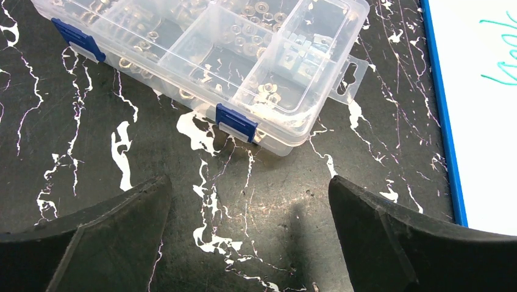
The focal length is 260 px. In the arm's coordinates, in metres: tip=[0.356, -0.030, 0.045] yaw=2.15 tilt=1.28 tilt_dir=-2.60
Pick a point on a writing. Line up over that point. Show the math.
Writing: at (501, 65)
Where the gripper would land: (244, 193)
Gap right in the picture ≈ 0.244 m
Gap up in the picture ≈ 0.130 m
Picture right, in the arm's axes = (cos(yaw), sin(yaw)) = (cos(2.15), sin(2.15)) = (-0.547, 0.837)
Picture up, in the arm's axes = (-sin(yaw), cos(yaw)) = (-0.837, -0.547)
Move = gap right × picture right + gap up × picture up = 0.244 × (-0.547, 0.837) + 0.130 × (-0.837, -0.547) = (-0.242, 0.133) m
Goal = tip + move = (0.356, -0.030) + (-0.242, 0.133) = (0.114, 0.103) m
Length of the move = √((-0.242)² + 0.133²) = 0.276 m
Lined up before the move (within 0.02 m)? 0.276 ≥ 0.02, so no
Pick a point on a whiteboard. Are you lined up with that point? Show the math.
Whiteboard: at (474, 24)
Where the gripper would land: (244, 193)
Gap right in the picture ≈ 0.233 m
Gap up in the picture ≈ 0.180 m
Picture right, in the arm's axes = (cos(yaw), sin(yaw)) = (cos(2.15), sin(2.15)) = (-0.547, 0.837)
Picture up, in the arm's axes = (-sin(yaw), cos(yaw)) = (-0.837, -0.547)
Move = gap right × picture right + gap up × picture up = 0.233 × (-0.547, 0.837) + 0.180 × (-0.837, -0.547) = (-0.278, 0.097) m
Goal = tip + move = (0.356, -0.030) + (-0.278, 0.097) = (0.078, 0.067) m
Length of the move = √((-0.278)² + 0.097²) = 0.294 m
Lined up (within 0.02 m)? 0.294 ≥ 0.02, so no
